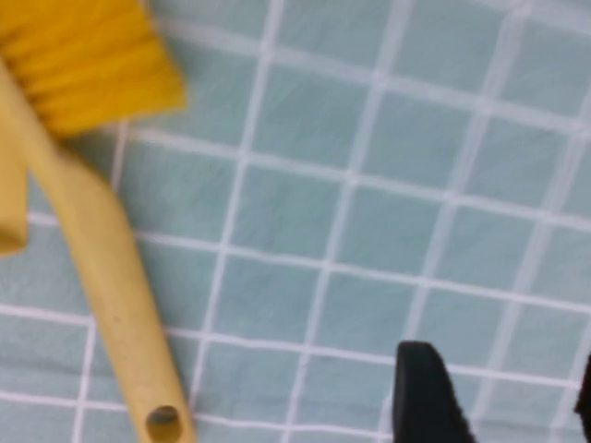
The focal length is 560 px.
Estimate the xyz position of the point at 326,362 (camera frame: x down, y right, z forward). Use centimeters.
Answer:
(6.0, 1.5, 26.3)

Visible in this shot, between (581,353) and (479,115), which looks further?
(581,353)

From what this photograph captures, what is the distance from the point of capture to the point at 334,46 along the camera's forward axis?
221 millimetres

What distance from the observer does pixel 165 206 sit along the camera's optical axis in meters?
0.231

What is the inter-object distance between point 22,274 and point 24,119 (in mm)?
70

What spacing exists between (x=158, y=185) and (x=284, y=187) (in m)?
0.052

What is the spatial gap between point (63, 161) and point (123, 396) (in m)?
0.111

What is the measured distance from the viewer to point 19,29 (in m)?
0.185

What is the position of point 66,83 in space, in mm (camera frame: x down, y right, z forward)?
(-52, -79, 195)

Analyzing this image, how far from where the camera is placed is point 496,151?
246mm

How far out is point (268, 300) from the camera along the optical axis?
25.0 centimetres

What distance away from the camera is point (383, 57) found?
22.6 cm

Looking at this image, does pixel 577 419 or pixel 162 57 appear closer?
pixel 162 57

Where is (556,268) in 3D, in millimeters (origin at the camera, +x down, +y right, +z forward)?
(16, 125, 268)

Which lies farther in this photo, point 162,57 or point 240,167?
point 240,167

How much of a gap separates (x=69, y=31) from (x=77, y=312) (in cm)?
11.4

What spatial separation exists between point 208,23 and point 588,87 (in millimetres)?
163

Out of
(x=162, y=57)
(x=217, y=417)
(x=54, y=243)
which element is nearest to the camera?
(x=162, y=57)

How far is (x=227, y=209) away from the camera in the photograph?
0.236 metres

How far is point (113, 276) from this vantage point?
215mm

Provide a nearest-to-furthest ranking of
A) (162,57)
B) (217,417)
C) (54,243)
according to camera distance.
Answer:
(162,57), (54,243), (217,417)

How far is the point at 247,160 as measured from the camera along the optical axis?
231 mm

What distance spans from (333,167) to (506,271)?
0.099m
